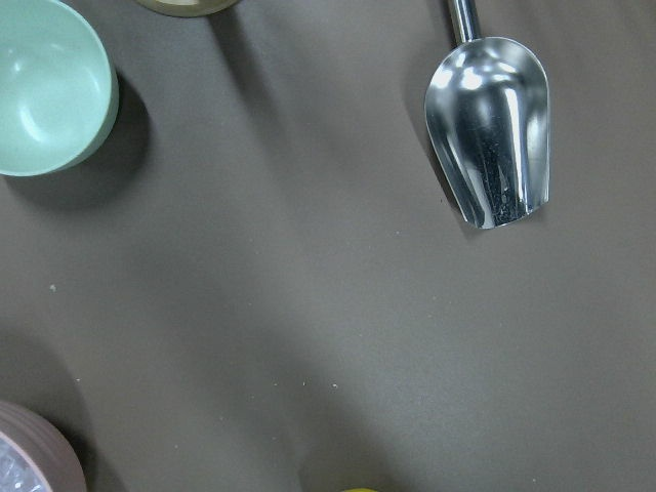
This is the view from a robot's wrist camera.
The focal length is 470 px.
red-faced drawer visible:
False
